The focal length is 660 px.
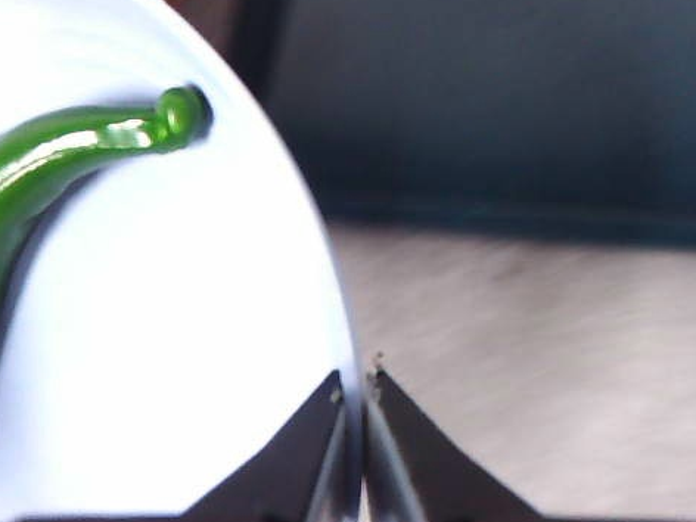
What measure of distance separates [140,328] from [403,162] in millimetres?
133

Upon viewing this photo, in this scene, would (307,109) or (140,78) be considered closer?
(140,78)

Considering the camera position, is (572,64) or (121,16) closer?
(121,16)

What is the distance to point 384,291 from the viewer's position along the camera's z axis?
26.4cm

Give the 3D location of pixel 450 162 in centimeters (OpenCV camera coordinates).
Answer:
(3.9, -3.8, 25.5)

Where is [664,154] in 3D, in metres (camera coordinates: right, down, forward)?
(0.105, -0.036, 0.220)

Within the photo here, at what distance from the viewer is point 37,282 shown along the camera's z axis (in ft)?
0.59

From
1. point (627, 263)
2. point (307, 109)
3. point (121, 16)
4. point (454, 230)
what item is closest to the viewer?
point (121, 16)

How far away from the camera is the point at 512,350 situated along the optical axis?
0.24 meters

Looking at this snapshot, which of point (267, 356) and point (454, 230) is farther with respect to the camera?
point (454, 230)

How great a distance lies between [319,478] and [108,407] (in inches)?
4.18

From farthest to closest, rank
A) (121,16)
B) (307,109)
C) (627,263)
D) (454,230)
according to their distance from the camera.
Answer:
(307,109) → (454,230) → (627,263) → (121,16)

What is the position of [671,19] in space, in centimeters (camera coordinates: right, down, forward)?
(10.9, -8.2, 22.4)

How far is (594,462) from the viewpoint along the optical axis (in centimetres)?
22.2

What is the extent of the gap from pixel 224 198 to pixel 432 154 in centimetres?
12.9

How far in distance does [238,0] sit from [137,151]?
18.7 centimetres

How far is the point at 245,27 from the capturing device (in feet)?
1.01

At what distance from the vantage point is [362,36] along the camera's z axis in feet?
0.92

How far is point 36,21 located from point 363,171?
143 mm

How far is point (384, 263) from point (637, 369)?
3.92 inches

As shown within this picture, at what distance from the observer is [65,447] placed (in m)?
0.18

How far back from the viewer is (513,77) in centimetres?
24.8

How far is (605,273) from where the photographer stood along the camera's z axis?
0.23 meters
